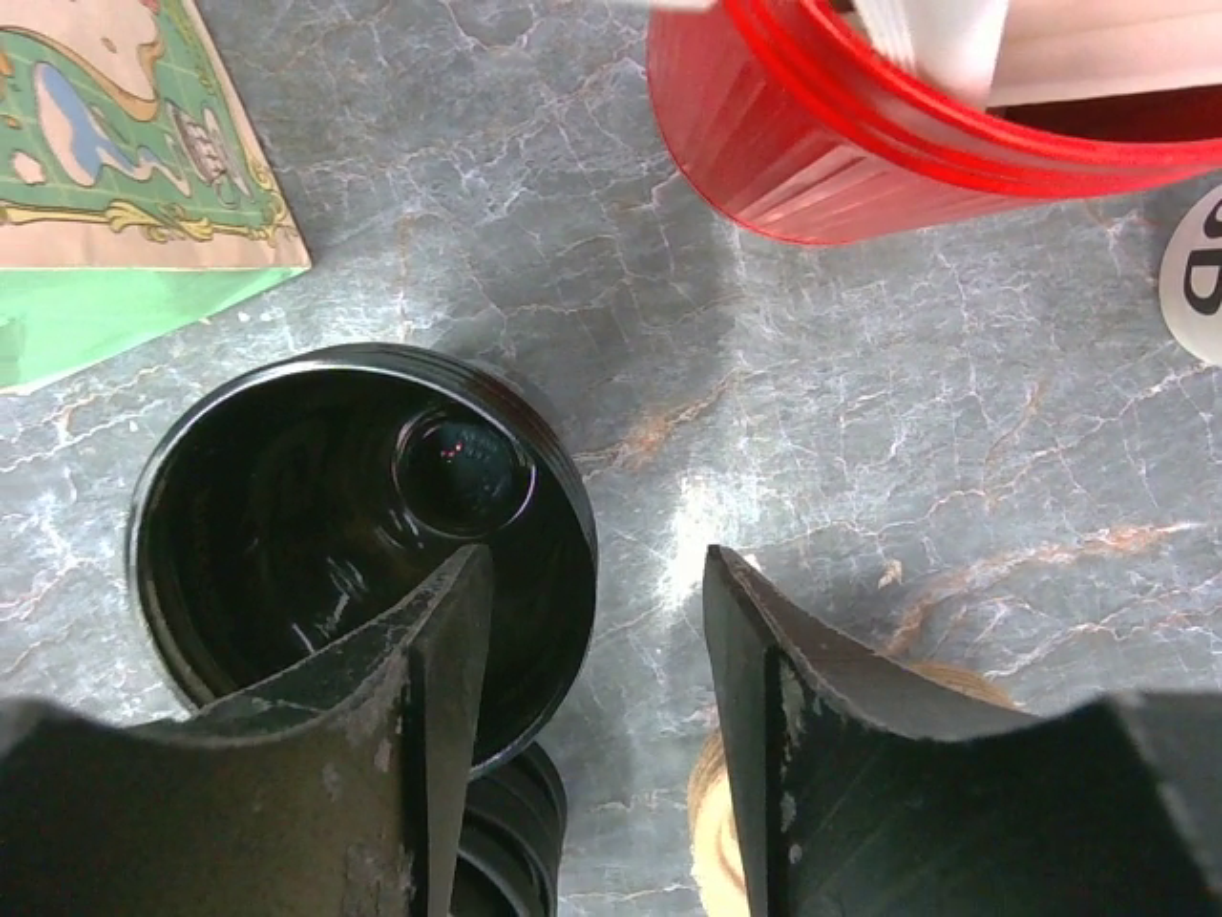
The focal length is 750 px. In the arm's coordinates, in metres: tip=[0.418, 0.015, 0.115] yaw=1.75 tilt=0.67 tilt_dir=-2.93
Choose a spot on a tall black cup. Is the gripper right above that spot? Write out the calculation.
Tall black cup: pixel (287, 516)
Where the gripper would land: (608, 464)
Gap right in the image: about -0.075 m
Gap up in the image: about 0.001 m
Image right, in the arm's axes = (cos(yaw), sin(yaw)) = (cos(1.75), sin(1.75)) = (-0.178, 0.984)
Image up, in the arm's axes = (-sin(yaw), cos(yaw)) = (-0.984, -0.178)
Move = gap right * image right + gap up * image up = -0.075 * (-0.178, 0.984) + 0.001 * (-0.984, -0.178) = (0.012, -0.074) m
New position = tip + move = (0.418, 0.015) + (0.012, -0.074) = (0.430, -0.059) m
Length of the move = sqrt(0.012^2 + (-0.074)^2) = 0.075 m
Lined up (within 0.02 m)? 0.075 >= 0.02, so no
